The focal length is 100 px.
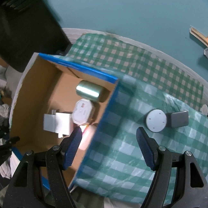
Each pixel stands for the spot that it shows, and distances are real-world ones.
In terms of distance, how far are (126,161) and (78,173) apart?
5.47 inches

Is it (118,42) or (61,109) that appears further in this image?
(118,42)

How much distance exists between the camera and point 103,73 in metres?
0.16

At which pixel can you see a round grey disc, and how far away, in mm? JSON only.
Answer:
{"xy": [156, 120], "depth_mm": 218}

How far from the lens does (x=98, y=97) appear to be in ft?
0.76

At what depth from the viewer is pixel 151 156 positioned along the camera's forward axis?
66 mm

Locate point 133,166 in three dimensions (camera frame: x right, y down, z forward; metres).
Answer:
(0.083, 0.183, 0.236)

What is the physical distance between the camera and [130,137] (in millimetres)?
249

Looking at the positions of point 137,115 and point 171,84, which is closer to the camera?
point 137,115

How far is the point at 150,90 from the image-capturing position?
0.26 meters

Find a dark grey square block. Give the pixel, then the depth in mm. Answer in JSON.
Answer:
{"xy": [179, 119], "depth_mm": 200}

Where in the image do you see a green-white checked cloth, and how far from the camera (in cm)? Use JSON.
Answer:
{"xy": [126, 149], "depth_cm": 24.6}

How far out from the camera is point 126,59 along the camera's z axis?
62.9 centimetres

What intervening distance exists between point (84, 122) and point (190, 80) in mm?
810

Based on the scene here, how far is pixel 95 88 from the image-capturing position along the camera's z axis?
0.778 ft

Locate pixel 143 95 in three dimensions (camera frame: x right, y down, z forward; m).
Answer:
(0.108, -0.024, 0.257)

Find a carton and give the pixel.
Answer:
(201,36)

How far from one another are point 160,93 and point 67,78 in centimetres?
28.9

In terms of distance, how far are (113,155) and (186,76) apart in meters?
0.76

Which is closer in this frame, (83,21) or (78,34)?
(83,21)

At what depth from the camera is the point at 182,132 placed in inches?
8.83
